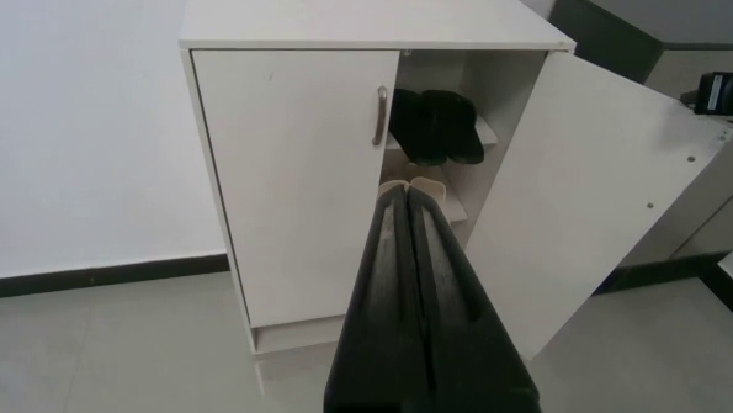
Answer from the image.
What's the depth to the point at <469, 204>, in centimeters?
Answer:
Somewhere near 71.2 centimeters.
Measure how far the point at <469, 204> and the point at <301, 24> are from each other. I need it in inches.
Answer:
It's about 17.2 inches.
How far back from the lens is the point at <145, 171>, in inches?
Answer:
27.7 inches, roughly.
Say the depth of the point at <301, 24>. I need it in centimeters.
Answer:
Roughly 39.2 centimeters from the viewpoint.
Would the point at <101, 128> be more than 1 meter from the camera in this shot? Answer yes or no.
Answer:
No.
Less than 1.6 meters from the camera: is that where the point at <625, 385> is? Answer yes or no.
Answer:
Yes.
